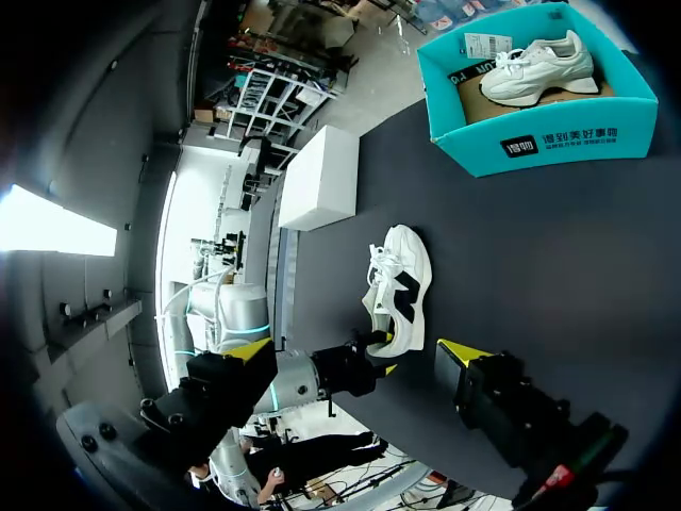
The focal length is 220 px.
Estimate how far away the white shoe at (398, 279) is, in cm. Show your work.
Physical size ≈ 27.9 cm
Edge pixels: (389, 356), (405, 225)
Apparent size = sqrt((405 - 389)^2 + (356 - 225)^2) = 132 px
Distance from the camera = focal length * physical size / apparent size = 220 * 27.9 / 132 = 46.5 cm
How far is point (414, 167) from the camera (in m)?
0.52
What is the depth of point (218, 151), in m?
3.79
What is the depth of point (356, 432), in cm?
184.7
